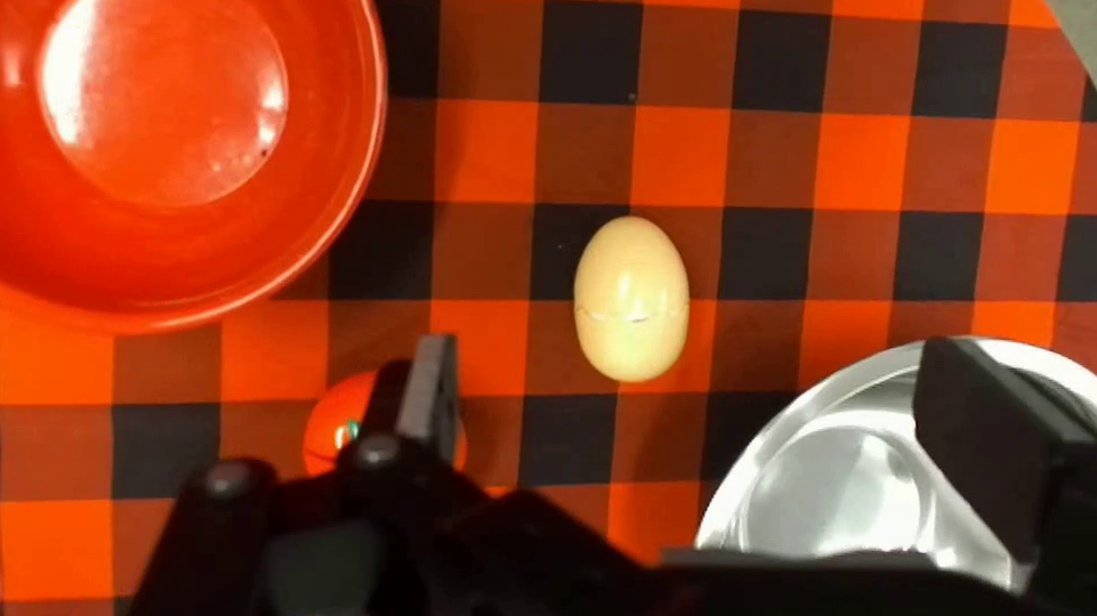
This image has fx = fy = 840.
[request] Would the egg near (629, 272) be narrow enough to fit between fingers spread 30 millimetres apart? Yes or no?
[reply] No
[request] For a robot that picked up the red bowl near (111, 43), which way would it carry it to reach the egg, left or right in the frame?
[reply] Right
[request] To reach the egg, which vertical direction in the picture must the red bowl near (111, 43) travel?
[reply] Down
